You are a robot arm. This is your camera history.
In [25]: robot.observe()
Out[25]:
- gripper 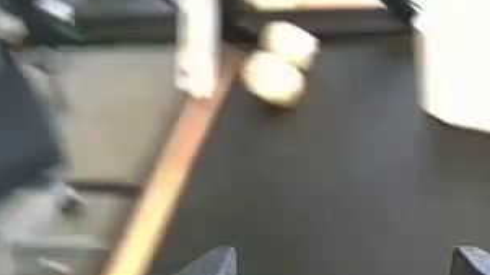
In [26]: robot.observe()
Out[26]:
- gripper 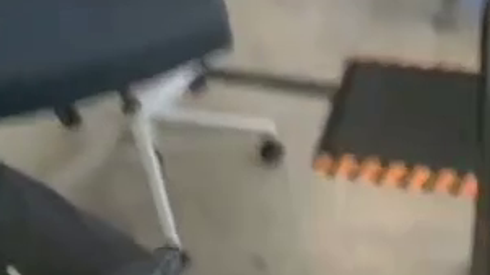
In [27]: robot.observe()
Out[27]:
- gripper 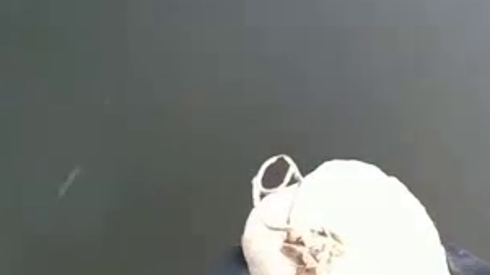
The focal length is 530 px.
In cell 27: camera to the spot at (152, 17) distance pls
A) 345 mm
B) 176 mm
B)
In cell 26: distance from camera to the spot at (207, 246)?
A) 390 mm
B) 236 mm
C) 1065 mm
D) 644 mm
C)
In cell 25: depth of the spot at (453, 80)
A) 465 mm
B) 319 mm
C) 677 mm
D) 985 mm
A)
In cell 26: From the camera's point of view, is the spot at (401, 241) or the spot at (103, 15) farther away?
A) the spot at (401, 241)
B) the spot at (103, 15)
A)
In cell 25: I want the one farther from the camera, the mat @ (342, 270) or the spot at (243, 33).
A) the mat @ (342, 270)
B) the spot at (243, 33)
B)
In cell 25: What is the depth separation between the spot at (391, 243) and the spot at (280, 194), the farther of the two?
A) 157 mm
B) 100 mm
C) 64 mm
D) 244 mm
C)
